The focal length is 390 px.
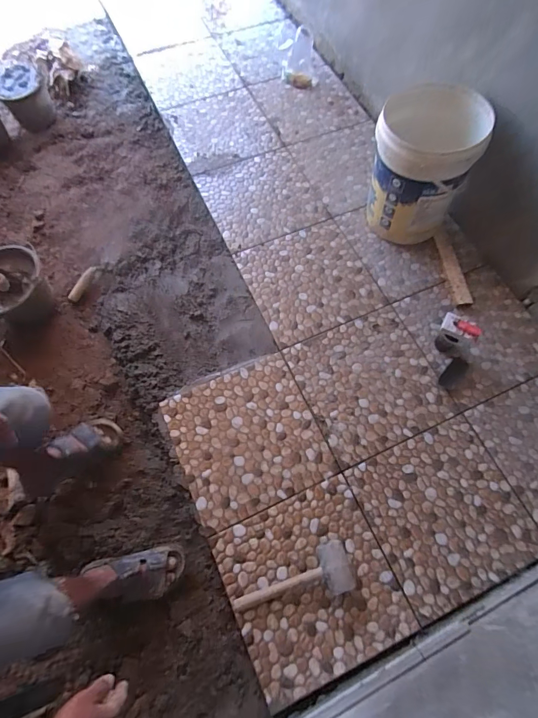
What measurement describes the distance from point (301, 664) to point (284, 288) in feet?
3.34

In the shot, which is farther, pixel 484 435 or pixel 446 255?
pixel 446 255

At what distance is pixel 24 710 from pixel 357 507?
76.8 cm

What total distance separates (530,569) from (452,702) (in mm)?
431

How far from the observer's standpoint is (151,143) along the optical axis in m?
1.54

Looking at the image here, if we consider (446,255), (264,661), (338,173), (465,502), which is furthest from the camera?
(338,173)

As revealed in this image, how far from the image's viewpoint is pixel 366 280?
130.6cm

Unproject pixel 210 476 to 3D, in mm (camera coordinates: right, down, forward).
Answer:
(-161, 322, 1059)

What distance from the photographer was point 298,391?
1.16 metres

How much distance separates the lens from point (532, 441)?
3.590 ft

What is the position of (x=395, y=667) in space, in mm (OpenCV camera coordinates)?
(283, 693, 865)

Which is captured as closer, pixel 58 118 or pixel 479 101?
pixel 479 101

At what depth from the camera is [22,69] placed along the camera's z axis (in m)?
1.49

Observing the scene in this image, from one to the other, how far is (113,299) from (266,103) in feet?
3.62

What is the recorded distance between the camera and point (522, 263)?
1.23 metres

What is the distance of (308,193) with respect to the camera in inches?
57.35

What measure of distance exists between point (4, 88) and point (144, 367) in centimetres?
124.2

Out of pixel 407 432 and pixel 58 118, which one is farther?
pixel 58 118

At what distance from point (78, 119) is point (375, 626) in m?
2.06

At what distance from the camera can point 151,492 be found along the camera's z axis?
1.08 m

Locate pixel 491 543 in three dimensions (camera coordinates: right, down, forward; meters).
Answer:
(0.576, 0.478, 0.998)

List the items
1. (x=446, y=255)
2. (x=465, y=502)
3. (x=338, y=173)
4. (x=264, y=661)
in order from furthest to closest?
(x=338, y=173) > (x=446, y=255) > (x=465, y=502) > (x=264, y=661)

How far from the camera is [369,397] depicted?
1.15 meters
